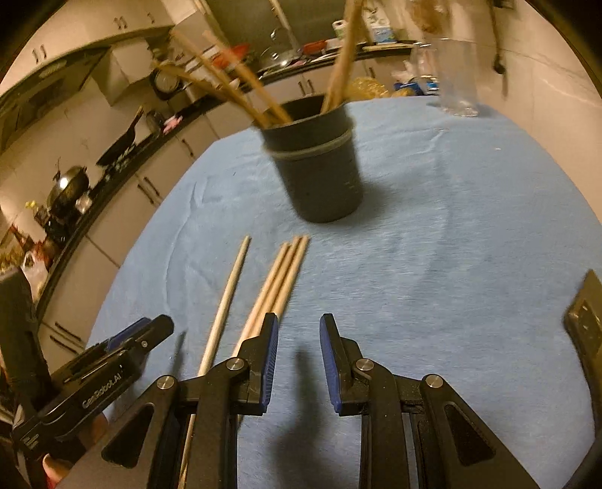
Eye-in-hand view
(1) Which of pixel (305, 356) and pixel (133, 262) is at the front, depth-wise?
Solution: Pixel (305, 356).
(2) Which of pixel (238, 145) and pixel (139, 196) is at the front, depth-wise?
Solution: Pixel (238, 145).
(3) Which of pixel (399, 190) and pixel (145, 116) is at the front, depth-wise?
Solution: Pixel (399, 190).
(4) What is the distance between pixel (133, 262) and pixel (324, 324), measured point to point? Answer in centimeters. A rough figure will do. Don't use digits.
Solution: Thirty-three centimetres.
(5) Distance of pixel (324, 324) from the lens? Answer in centimeters. A rough figure will do. Don't use digits.
Solution: Eleven centimetres.
(6) What's the distance between pixel (238, 145) and pixel (399, 190)? Answer in centimeters. A rough figure will do. Don't use digits.
Solution: Thirty-eight centimetres.
